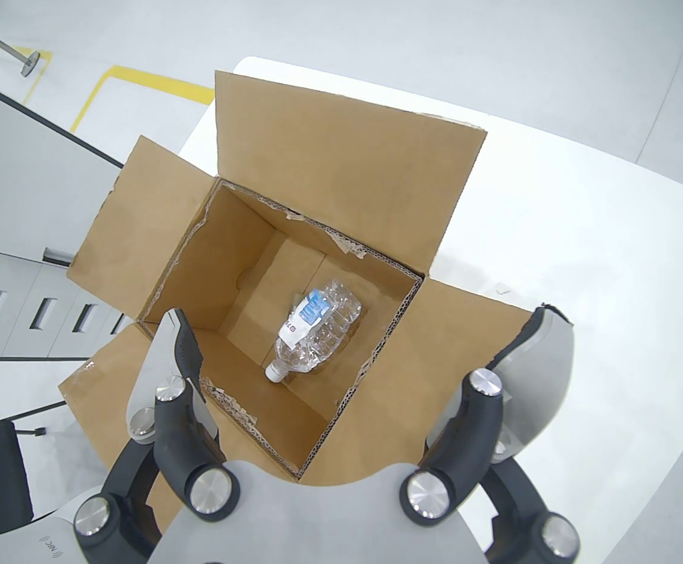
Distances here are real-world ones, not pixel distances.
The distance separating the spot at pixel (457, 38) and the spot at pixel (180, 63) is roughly 1.665 m.
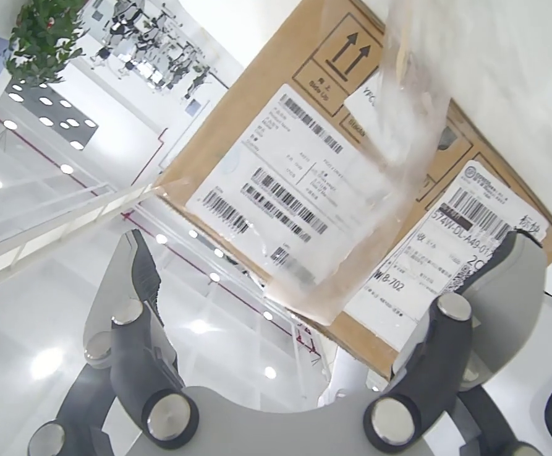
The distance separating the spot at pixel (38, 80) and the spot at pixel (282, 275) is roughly 4.298 m.
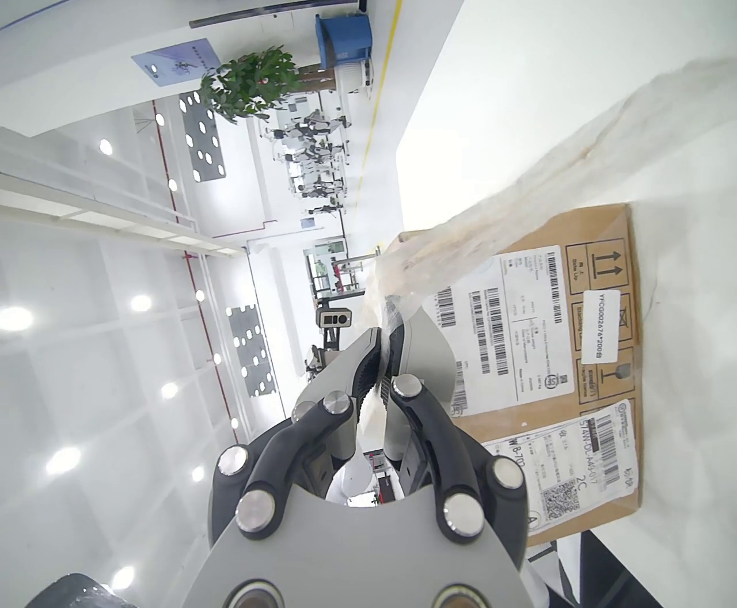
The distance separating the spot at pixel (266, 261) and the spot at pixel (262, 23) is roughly 3.975 m.
